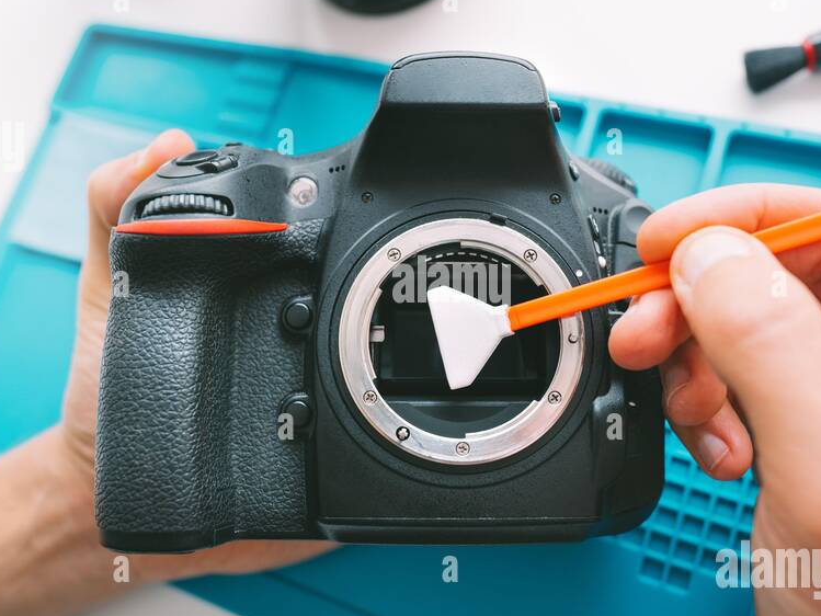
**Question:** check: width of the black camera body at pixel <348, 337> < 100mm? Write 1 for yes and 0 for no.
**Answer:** 0

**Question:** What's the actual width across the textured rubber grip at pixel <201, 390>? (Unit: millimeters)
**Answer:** 50

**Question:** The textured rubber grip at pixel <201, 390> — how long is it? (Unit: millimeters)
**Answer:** 79

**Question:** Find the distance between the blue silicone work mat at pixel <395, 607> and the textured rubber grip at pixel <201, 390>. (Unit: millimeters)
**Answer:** 124

